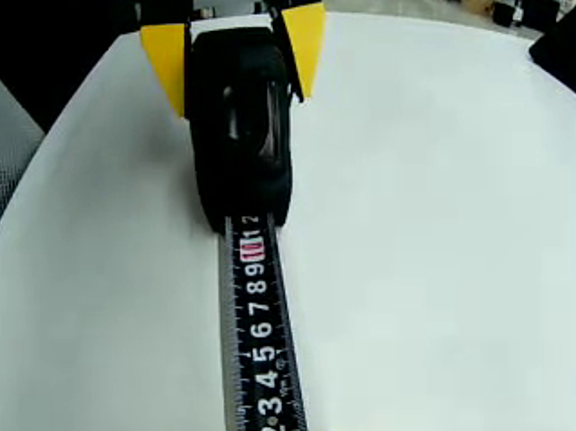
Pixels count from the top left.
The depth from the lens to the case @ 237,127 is 15.5 centimeters.
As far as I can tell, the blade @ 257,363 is 12.5 centimeters from the camera.
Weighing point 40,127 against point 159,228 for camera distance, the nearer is point 159,228.
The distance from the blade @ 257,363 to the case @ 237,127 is 9.3 centimeters.
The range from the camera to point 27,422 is 11.2 centimeters.
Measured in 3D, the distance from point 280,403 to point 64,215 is 16.6 centimeters.
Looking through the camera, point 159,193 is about 20.9 centimeters away.
